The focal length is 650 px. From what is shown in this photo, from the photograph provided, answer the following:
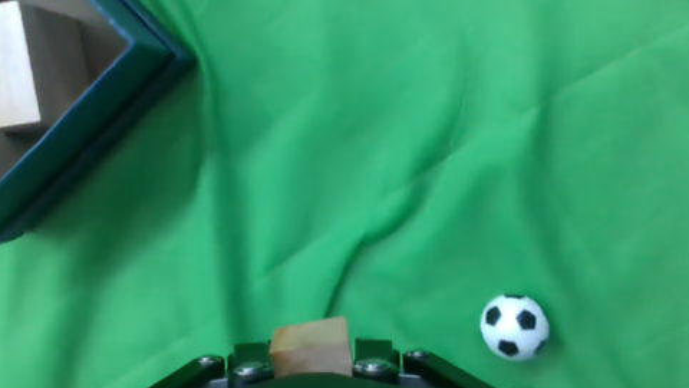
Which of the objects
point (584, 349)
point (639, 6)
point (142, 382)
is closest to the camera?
point (639, 6)

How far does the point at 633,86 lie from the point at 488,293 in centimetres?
13.7

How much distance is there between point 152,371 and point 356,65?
22.0 centimetres

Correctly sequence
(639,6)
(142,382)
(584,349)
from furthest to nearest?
(142,382) → (584,349) → (639,6)

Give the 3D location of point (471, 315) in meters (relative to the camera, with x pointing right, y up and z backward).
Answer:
(0.072, -0.069, -0.374)

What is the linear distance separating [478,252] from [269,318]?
0.418ft

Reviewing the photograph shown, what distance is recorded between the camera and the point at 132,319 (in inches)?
15.41

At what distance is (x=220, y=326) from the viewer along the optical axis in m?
0.386

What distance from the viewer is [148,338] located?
392 mm

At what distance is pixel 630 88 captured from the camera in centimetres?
35.4

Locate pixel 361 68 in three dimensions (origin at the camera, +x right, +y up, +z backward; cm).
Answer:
(0.9, 7.1, -36.4)

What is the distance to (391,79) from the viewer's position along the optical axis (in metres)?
0.364

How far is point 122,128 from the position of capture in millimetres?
364

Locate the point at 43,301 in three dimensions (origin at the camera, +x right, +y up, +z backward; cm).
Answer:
(-18.3, -6.5, -39.3)

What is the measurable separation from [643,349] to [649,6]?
7.35 inches

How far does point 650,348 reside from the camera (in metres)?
0.369

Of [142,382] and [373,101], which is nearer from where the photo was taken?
[373,101]

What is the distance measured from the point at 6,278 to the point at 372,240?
0.738ft

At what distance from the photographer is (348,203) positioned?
373 mm

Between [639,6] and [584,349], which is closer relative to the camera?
[639,6]

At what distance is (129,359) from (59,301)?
0.183ft

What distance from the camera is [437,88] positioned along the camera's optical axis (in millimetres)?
362
